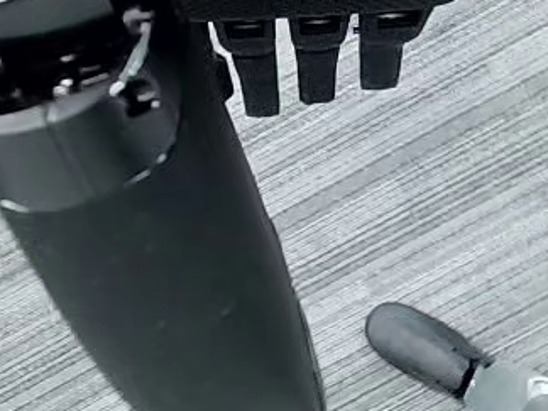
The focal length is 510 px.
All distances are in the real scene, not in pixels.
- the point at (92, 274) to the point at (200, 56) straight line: 3 cm.
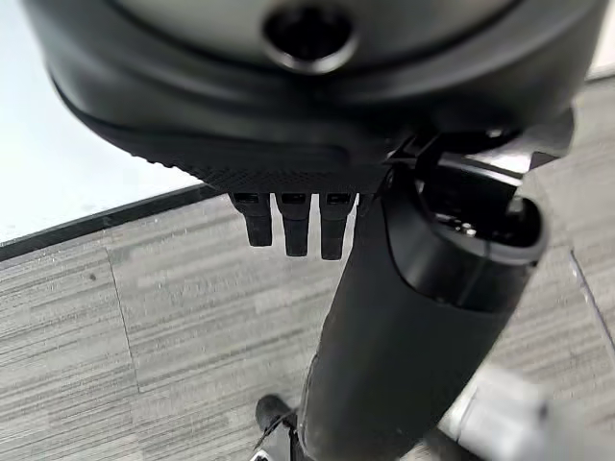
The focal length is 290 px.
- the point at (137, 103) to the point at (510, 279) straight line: 7 cm.
